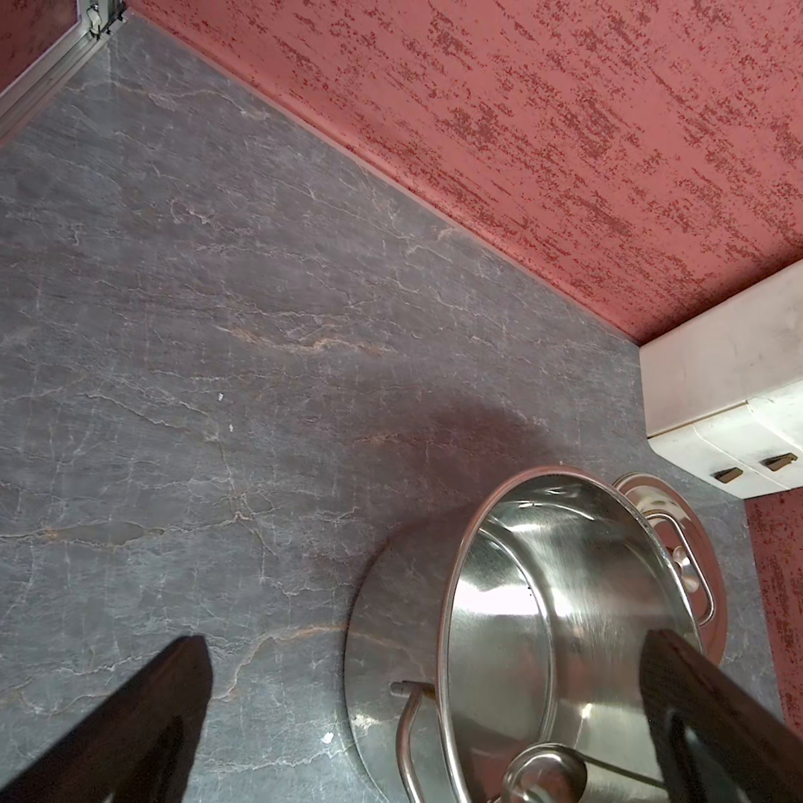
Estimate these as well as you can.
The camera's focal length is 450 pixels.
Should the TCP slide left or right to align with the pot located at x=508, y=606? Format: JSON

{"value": "right"}

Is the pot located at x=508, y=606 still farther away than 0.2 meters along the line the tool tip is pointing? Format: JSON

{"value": true}

